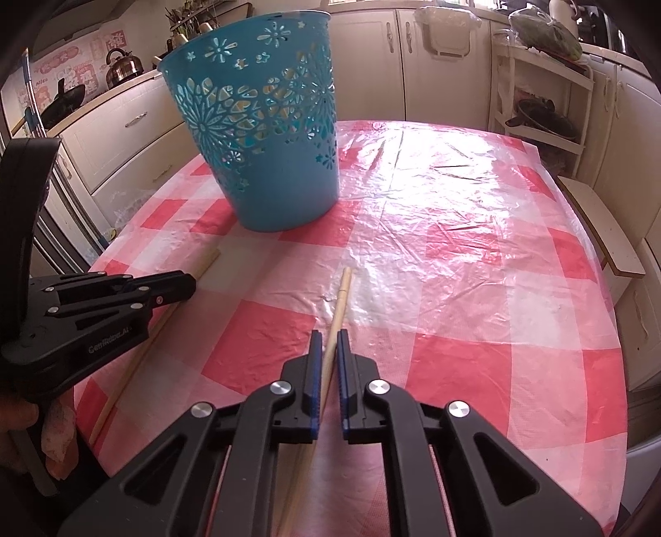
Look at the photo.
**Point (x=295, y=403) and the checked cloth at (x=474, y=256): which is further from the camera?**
The checked cloth at (x=474, y=256).

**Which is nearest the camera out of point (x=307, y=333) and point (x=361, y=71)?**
Point (x=307, y=333).

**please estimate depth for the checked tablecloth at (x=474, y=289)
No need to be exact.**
5 in.

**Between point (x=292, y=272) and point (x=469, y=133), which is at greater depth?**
Point (x=469, y=133).

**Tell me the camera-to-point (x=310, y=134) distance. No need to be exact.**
6 in.

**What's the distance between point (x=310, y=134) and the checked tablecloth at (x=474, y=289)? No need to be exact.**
6 in.

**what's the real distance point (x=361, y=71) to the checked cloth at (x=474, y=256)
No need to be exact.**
41 in.

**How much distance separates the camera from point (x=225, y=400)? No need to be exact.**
5 in.

